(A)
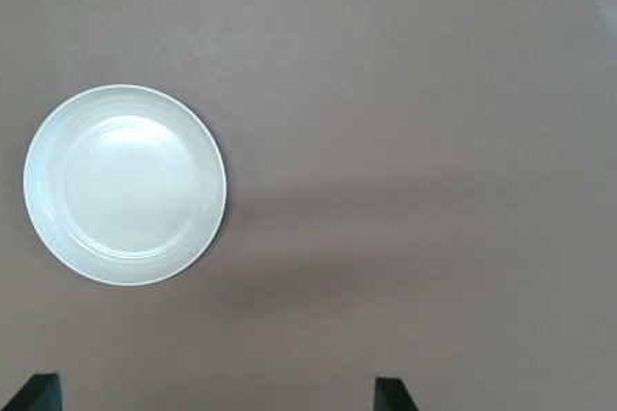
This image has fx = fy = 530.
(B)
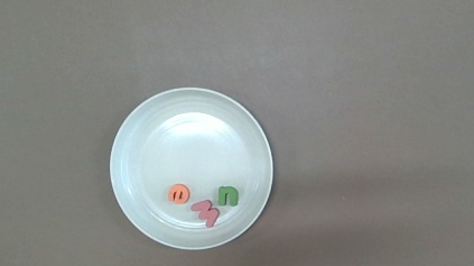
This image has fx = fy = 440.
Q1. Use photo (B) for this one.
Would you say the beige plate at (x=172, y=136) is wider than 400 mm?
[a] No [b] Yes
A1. a

